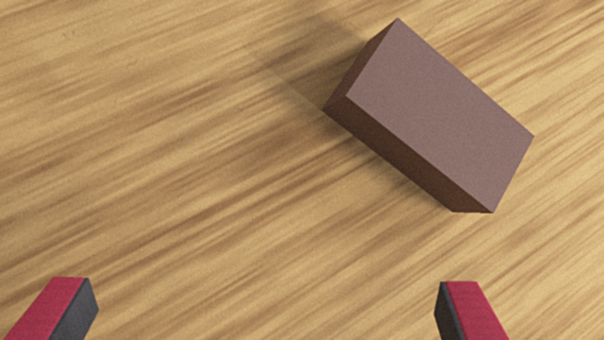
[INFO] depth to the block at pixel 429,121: 171 millimeters
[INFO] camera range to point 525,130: 184 millimeters
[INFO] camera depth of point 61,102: 158 millimeters
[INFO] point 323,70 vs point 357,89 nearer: point 357,89
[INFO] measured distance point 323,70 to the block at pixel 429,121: 49 millimeters
